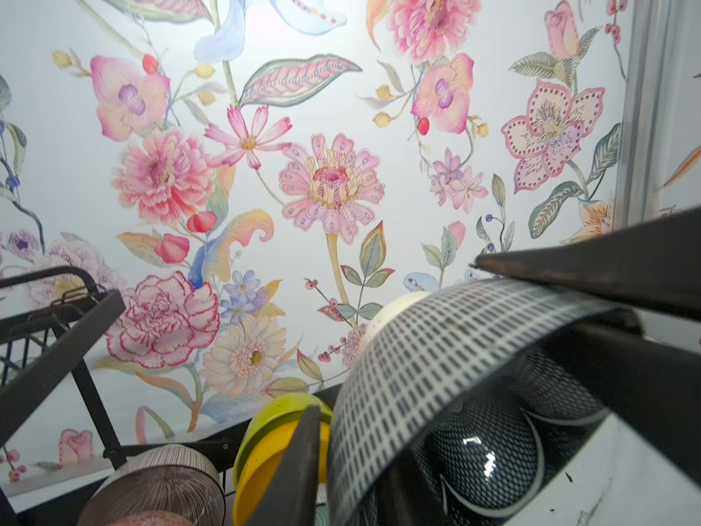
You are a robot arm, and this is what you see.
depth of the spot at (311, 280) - 454 mm
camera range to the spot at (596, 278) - 66 mm
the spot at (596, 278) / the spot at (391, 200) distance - 392 mm
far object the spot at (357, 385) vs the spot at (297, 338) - The spot at (297, 338)
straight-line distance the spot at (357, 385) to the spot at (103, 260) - 449 mm
